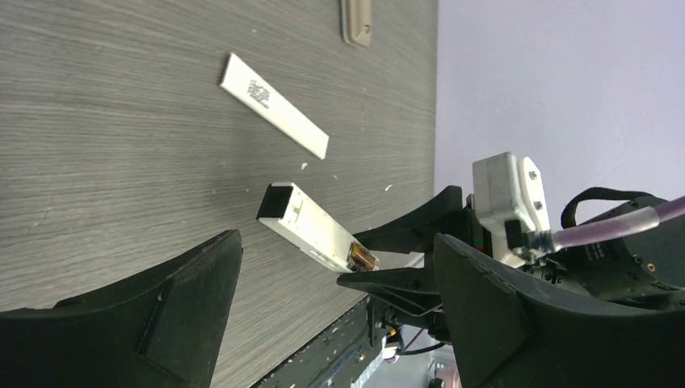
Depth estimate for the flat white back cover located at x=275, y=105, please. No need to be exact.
311 millimetres
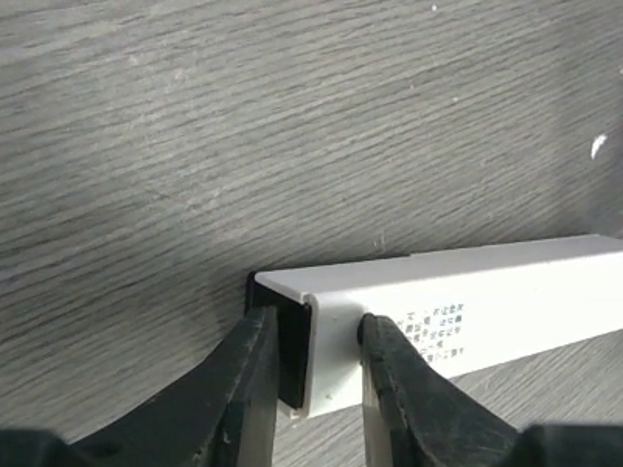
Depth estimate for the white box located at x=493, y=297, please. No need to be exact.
174 millimetres
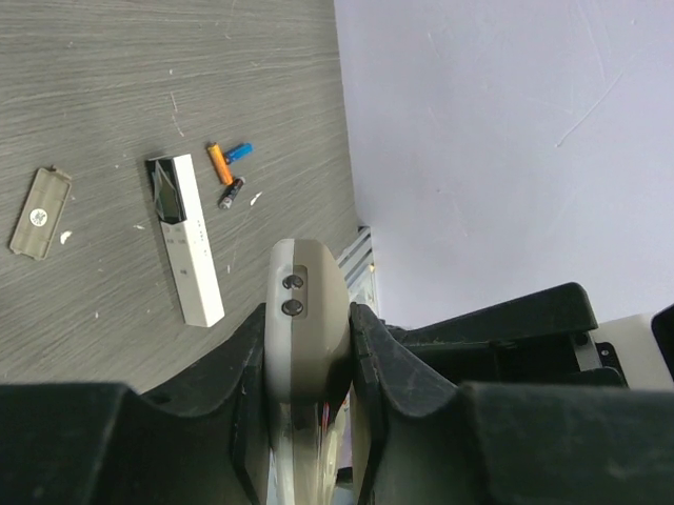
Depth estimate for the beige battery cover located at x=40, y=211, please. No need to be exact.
283 millimetres
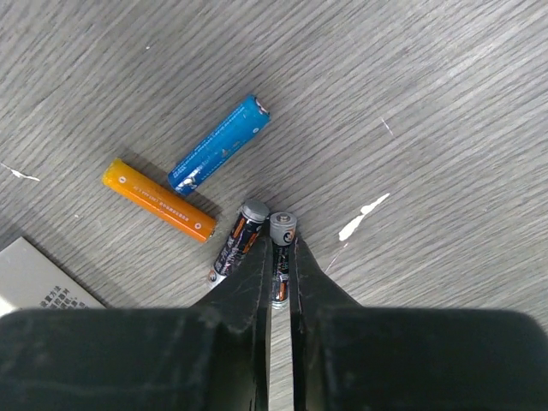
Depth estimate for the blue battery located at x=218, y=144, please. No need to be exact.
123 millimetres
